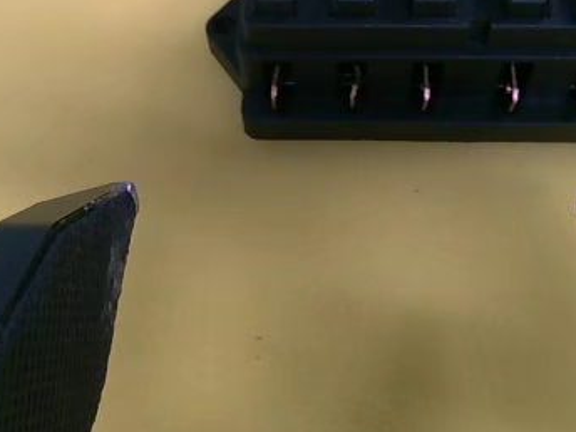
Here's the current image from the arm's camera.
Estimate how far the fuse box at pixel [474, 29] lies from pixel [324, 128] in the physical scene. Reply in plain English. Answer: roughly 3.6 cm
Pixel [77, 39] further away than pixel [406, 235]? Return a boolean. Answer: True
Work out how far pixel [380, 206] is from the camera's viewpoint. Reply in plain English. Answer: 13.5 cm from the camera.
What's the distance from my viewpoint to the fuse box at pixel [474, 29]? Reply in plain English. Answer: The camera is 12.0 cm from the fuse box at pixel [474, 29].
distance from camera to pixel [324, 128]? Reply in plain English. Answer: Roughly 13.6 cm.
